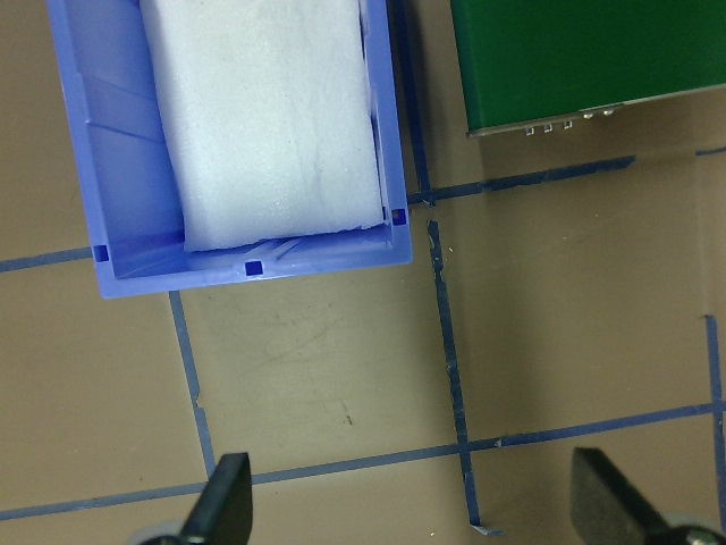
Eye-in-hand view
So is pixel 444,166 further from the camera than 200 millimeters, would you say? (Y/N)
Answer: Y
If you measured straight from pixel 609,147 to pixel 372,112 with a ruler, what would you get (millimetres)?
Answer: 215
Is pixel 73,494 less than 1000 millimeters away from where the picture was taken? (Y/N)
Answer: Y
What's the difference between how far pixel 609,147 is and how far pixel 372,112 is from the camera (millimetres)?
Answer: 60
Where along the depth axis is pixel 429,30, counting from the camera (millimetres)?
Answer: 444
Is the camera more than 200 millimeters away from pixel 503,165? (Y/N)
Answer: Y
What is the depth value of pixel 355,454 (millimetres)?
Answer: 499
